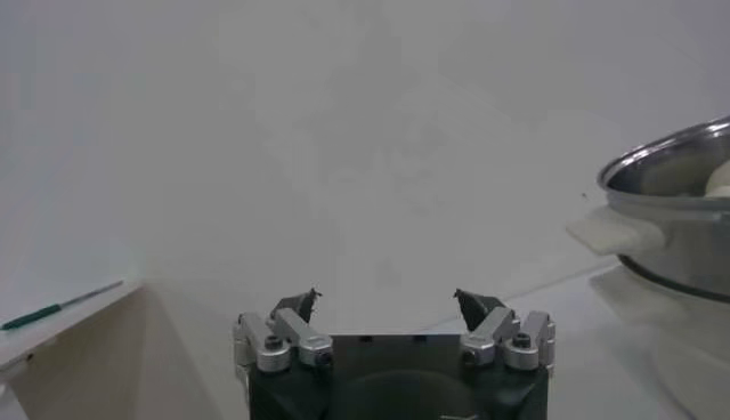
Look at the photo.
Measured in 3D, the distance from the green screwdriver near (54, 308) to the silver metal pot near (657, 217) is eighty-two centimetres.
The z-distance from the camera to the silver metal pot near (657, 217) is twenty-eight centimetres.
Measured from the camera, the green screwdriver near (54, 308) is sixty-one centimetres away.
